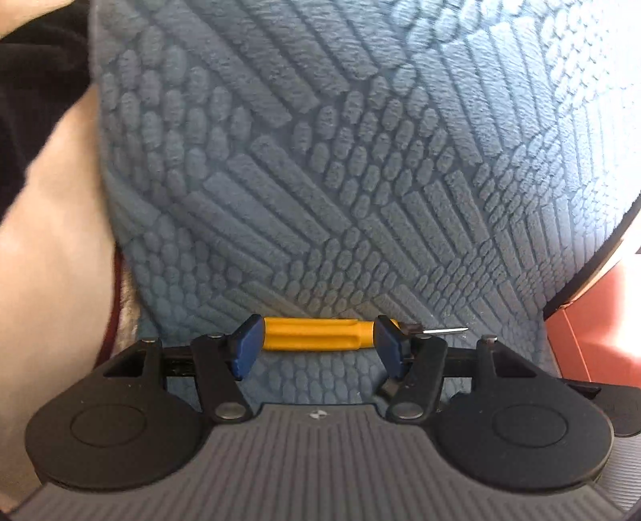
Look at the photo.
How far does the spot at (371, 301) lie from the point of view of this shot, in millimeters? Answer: 181 mm
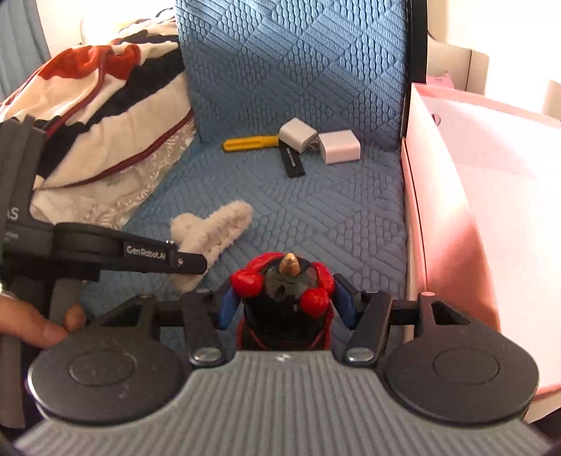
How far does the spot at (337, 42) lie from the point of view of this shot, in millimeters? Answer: 268 mm
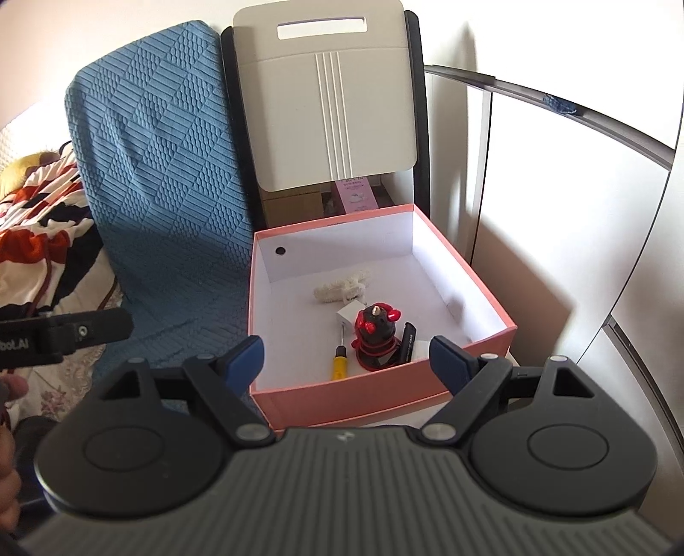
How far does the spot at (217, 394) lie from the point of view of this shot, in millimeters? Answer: 68 mm
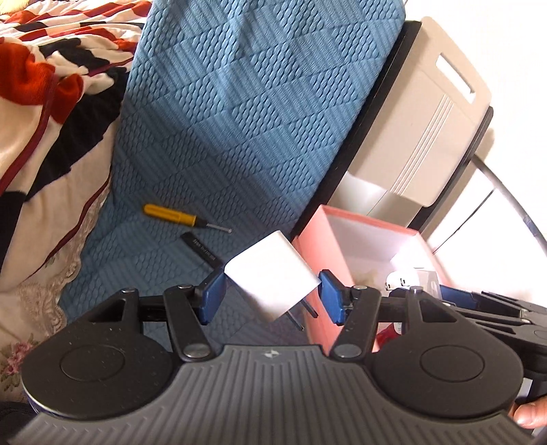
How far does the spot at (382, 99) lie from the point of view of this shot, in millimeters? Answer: 367 mm
